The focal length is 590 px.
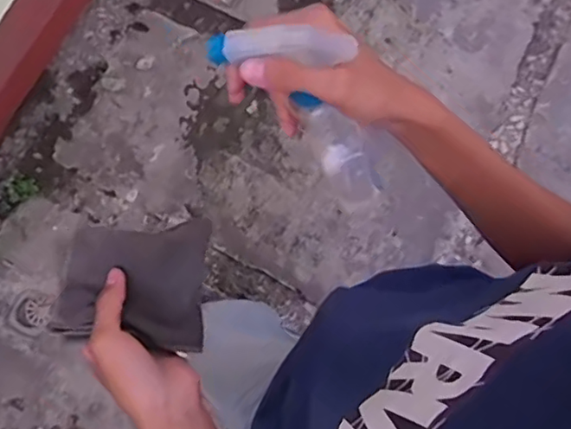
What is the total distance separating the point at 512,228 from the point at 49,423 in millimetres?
1317

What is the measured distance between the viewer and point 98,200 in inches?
60.06

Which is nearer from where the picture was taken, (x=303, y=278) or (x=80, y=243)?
(x=80, y=243)

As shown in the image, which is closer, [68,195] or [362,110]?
[362,110]

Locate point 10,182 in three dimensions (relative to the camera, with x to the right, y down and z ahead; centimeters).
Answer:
(-70.1, -8.3, 151.9)

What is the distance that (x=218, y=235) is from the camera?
1504 mm

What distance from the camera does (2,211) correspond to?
1.515m

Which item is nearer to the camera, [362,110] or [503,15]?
[362,110]

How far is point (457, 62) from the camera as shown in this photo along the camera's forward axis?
5.242 feet

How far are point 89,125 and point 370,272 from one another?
829 millimetres

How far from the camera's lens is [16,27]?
1536 mm

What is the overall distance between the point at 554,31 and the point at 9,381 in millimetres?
1677

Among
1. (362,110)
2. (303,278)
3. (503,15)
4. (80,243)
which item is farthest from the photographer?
(503,15)

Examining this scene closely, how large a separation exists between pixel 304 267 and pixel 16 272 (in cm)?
71.9

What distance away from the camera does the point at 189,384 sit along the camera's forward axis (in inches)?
16.95

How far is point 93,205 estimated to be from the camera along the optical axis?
4.995 feet

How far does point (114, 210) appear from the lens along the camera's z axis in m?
1.522

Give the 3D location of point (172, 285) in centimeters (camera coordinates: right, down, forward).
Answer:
(-8.7, 5.5, 45.9)

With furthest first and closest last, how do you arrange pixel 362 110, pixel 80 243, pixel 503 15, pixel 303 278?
pixel 503 15
pixel 303 278
pixel 80 243
pixel 362 110

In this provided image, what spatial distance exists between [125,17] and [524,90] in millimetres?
1105

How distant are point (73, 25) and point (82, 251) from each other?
1.337 meters

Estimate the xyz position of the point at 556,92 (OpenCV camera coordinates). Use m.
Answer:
(0.726, -0.328, 1.592)

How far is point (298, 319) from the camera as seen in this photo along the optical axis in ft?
4.779
